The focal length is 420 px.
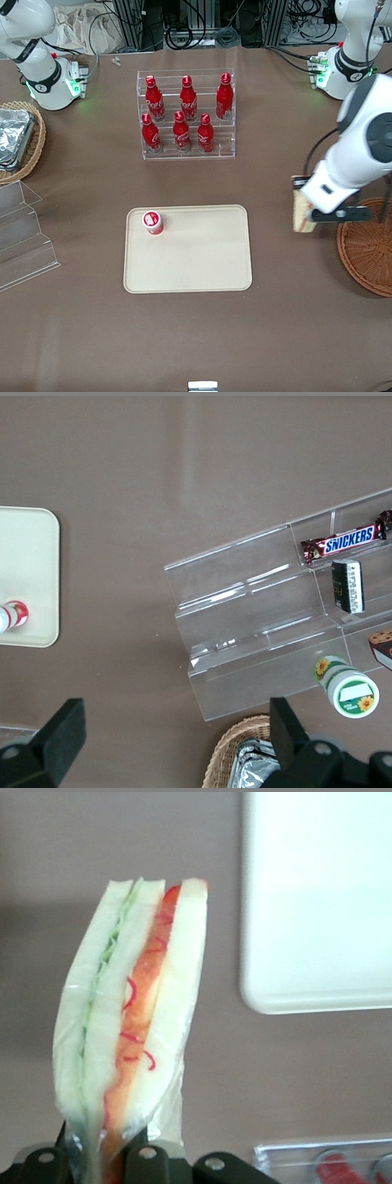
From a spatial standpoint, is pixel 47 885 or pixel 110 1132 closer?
pixel 110 1132

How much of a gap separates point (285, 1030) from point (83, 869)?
0.262m

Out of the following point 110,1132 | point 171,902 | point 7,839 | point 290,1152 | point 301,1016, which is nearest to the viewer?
point 110,1132

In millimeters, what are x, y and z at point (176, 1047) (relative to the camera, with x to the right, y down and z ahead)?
(-6, 19, 136)

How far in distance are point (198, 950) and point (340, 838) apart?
296 mm

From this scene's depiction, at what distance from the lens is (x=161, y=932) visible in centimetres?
15.9

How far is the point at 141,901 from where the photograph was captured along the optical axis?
0.557 feet

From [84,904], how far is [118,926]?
24.1 cm

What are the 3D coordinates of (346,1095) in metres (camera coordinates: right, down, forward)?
(0.170, 0.122, 0.490)

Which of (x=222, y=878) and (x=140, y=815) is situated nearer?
(x=140, y=815)

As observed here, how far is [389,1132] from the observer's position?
0.515 meters

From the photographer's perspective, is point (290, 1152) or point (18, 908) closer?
point (18, 908)

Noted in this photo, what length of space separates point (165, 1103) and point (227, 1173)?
0.108ft

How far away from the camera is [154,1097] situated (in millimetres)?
128

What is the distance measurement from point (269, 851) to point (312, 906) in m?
0.069

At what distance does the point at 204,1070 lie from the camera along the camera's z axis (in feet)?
1.501

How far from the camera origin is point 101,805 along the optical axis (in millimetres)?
357

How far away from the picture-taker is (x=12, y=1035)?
16.46 inches

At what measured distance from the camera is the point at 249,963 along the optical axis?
420 mm

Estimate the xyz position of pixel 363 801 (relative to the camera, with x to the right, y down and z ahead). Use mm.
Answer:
(151, -169, 381)

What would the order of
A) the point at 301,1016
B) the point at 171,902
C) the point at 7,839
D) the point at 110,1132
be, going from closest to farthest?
1. the point at 110,1132
2. the point at 171,902
3. the point at 7,839
4. the point at 301,1016

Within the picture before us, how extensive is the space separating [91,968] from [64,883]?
258 millimetres

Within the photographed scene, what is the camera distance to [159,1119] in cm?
13.6
